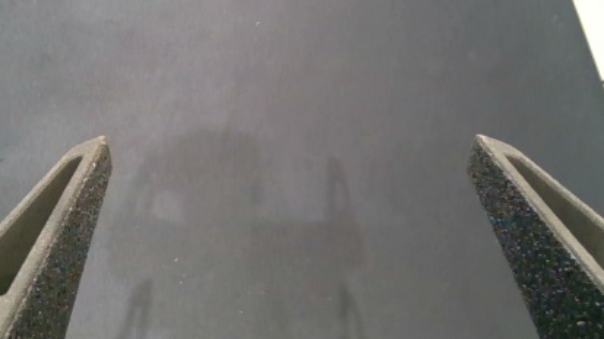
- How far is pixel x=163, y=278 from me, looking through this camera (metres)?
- 0.230 m
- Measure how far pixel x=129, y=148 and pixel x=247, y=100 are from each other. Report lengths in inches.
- 2.9 in
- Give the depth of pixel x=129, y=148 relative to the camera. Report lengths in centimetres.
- 25.1 cm
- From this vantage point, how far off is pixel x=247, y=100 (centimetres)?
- 27.9 cm
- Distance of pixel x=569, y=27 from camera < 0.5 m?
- yep
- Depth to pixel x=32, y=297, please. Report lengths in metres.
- 0.074 m
